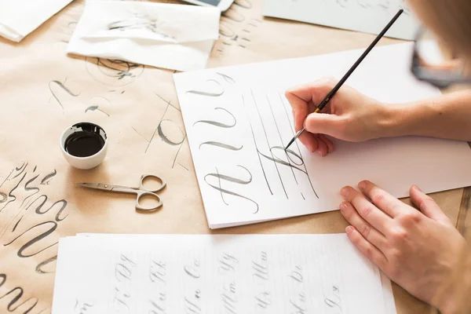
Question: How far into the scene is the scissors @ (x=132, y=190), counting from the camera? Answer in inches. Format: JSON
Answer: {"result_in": 29.9}

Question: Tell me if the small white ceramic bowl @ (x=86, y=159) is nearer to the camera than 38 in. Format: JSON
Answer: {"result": true}

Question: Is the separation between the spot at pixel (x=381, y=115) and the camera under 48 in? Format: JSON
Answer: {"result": true}

